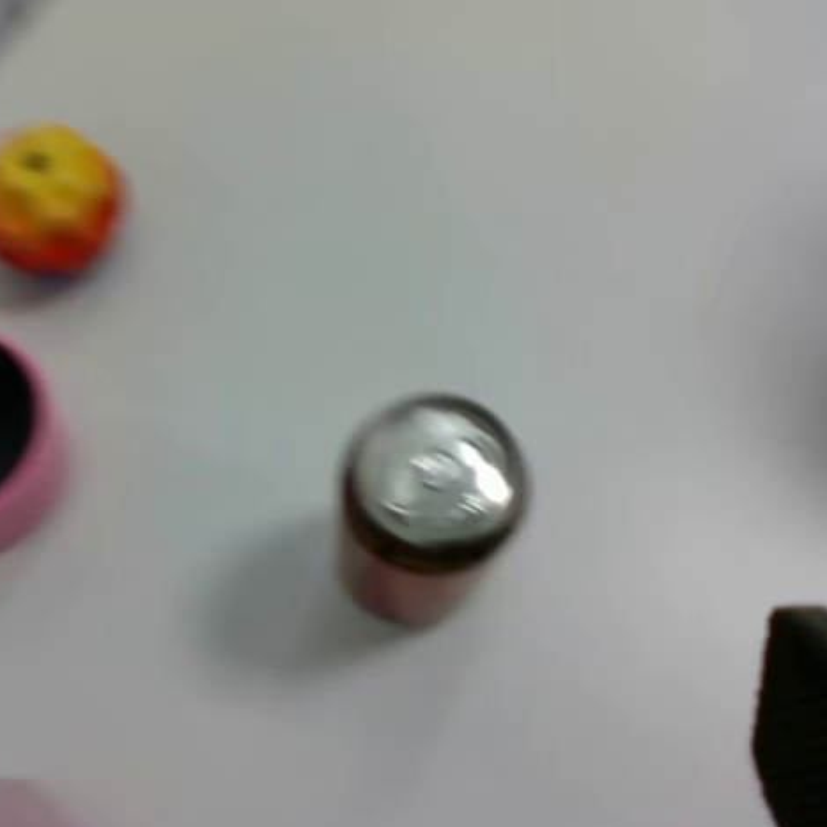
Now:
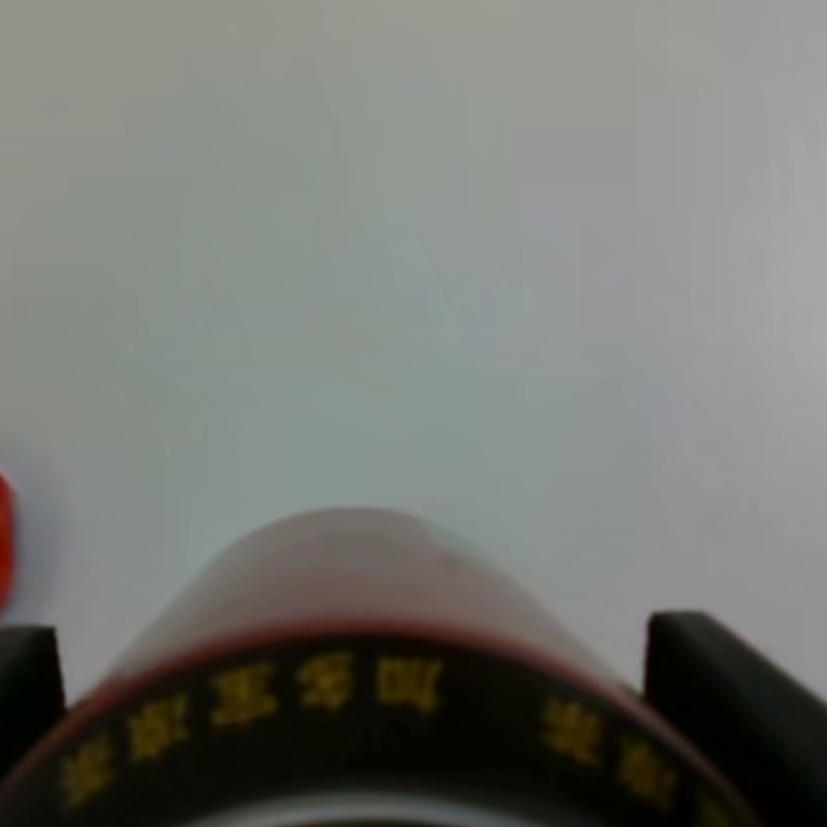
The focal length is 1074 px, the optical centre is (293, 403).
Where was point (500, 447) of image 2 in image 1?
[478, 258]
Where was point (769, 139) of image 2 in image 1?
[672, 134]
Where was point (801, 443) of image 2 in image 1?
[652, 293]
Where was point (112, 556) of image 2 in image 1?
[226, 267]
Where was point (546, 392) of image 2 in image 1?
[513, 235]
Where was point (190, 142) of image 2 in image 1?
[338, 60]
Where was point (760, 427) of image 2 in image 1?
[631, 279]
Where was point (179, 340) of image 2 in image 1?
[302, 160]
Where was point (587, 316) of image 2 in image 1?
[547, 201]
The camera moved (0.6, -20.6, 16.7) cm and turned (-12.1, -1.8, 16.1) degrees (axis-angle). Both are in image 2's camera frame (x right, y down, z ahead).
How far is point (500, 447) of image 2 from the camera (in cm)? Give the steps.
Same point in image 1: (478, 258)
Lens distortion: small
Without the rotation = (478, 258) rotated by (12.1, 1.8, -16.1) degrees = (441, -37)
Parallax in y = -37 - 447 = -484 px
Pixels from centre = -37 - 403 = -440 px
Depth = (focal length · move down - pixels from centre · move ahead) / parallax = (1074 · (-20.6) - (-440) · 16.7) / (-484) = (-22124.4 - (-7348)) / (-484) = -14776.4 / (-484) = 30.5 cm
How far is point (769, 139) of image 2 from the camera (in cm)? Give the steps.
Same point in image 1: (672, 134)
Lens distortion: small
Without the rotation = (672, 134) rotated by (12.1, 1.8, -16.1) degrees = (614, -240)
Parallax in y = -240 - 139 = -379 px
Pixels from centre = -240 - 403 = -643 px
Depth = (focal length · move down - pixels from centre · move ahead) / parallax = (1074 · (-20.6) - (-643) · 16.7) / (-379) = (-22124.4 - (-10738.1)) / (-379) = -11386.3 / (-379) = 30.0 cm
